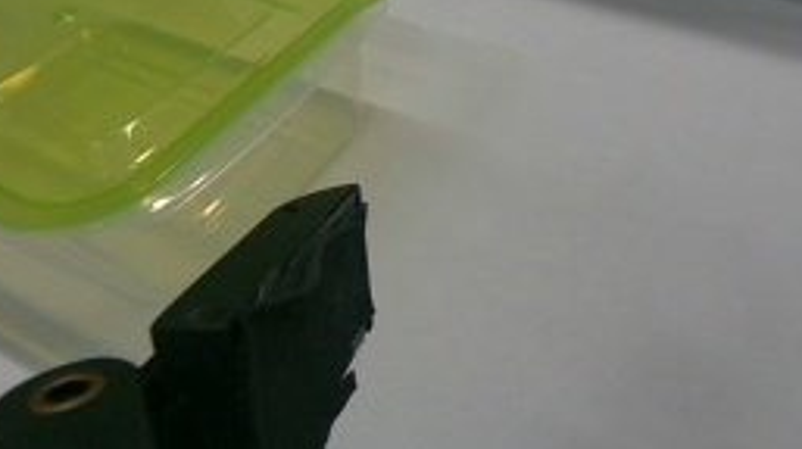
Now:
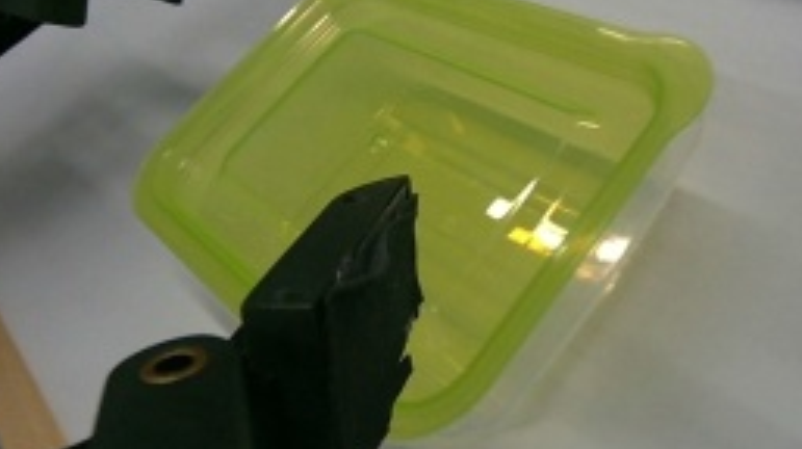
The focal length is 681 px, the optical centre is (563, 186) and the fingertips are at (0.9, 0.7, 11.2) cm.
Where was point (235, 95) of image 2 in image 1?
out of view
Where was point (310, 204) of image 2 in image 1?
out of view
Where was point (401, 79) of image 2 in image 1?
out of view
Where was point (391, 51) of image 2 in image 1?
out of view
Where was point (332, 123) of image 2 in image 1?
[9, 18]
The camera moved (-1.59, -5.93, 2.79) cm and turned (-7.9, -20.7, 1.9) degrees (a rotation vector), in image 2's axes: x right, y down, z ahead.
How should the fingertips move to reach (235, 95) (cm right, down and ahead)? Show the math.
In image 1: out of view, so can't triangulate
Estimated depth ≈ 21.8 cm
Right of the camera = (x - centre x) * depth / focal length = (235 - 563) * 21.8 / 681 = -10.5 cm
Down from the camera = (y - centre y) * depth / focal length = (95 - 186) * 21.8 / 681 = -2.9 cm
Offset = (right, down, depth) - fingertips = (-10.5, -2.9, 21.8) - (0.9, 0.7, 11.2) = (-11.4, -3.6, 10.6) cm
If I closed now, would that point be between the fingertips? no
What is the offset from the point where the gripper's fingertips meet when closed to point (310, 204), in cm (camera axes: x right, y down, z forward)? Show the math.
In image 1: out of view, so can't triangulate
Estimated depth ≈ 20.6 cm
Right of the camera = (x - centre x) * depth / focal length = (310 - 563) * 20.6 / 681 = -7.7 cm
Down from the camera = (y - centre y) * depth / focal length = (204 - 186) * 20.6 / 681 = 0.5 cm
Offset = (right, down, depth) - fingertips = (-7.7, 0.5, 20.6) - (0.9, 0.7, 11.2) = (-8.6, -0.2, 9.4) cm
If I closed now, would that point be between the fingertips? no
